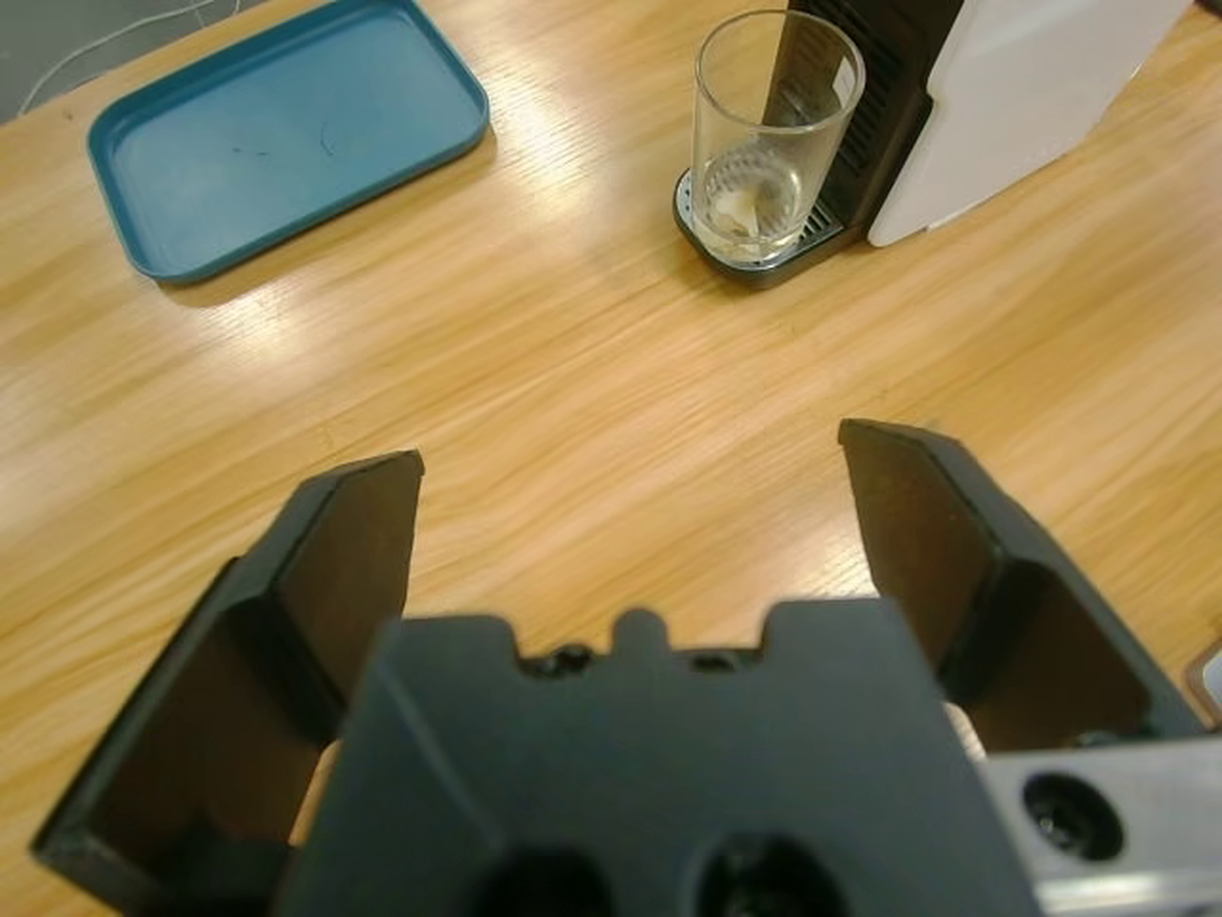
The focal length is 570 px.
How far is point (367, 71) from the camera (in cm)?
38.2
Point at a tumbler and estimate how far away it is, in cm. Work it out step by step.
Position in the image: (774, 134)
Edges: (694, 129), (842, 137)
Apparent size = √((842 - 694)² + (137 - 129)²) = 148 px
Real size ≈ 6.6 cm
Distance = focal length · real size / apparent size = 570 · 6.6 / 148 = 25.4 cm
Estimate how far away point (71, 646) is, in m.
0.277
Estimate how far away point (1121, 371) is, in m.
0.320
